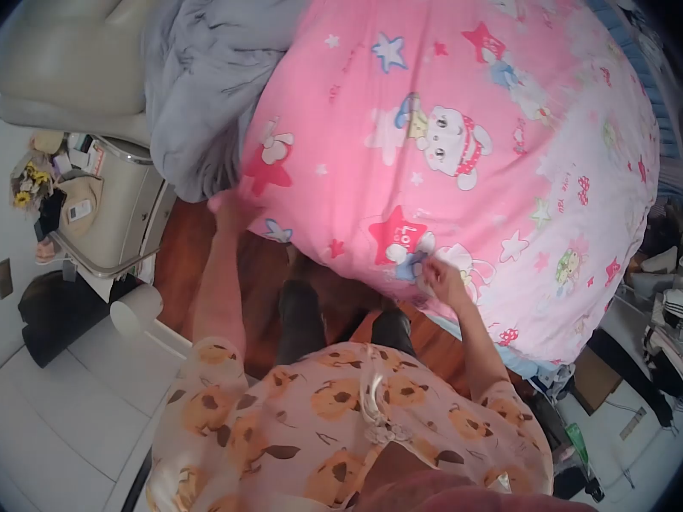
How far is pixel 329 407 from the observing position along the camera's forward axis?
0.788 feet

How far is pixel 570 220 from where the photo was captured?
599 millimetres

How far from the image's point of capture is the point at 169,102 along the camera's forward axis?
426 mm

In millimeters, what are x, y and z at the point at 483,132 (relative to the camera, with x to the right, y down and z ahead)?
(346, -300, 517)

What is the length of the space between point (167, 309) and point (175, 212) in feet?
1.847

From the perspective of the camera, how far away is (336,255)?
2.067ft

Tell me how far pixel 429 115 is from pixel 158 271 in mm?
1324

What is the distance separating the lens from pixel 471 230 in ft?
1.963

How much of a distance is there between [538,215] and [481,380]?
0.511m

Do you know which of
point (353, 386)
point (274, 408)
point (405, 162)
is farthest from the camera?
point (405, 162)

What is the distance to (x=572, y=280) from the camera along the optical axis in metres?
0.670

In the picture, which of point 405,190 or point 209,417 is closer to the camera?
point 209,417

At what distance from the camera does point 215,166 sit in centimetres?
58.0

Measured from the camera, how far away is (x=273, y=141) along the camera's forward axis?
46.5 cm

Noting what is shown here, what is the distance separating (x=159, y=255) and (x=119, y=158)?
0.637 metres

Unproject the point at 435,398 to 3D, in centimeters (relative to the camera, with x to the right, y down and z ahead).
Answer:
(12.2, 17.8, 28.2)

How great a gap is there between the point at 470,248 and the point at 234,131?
64.1 centimetres

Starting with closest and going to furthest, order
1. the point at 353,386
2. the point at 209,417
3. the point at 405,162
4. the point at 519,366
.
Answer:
the point at 209,417, the point at 353,386, the point at 405,162, the point at 519,366

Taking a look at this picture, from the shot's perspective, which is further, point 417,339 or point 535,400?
point 535,400

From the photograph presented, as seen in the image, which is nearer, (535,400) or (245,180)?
(245,180)

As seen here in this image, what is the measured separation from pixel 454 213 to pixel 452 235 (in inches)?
2.14

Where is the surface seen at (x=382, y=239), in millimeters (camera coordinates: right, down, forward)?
(92, -37, 590)

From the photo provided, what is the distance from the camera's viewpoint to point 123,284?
39.93 inches
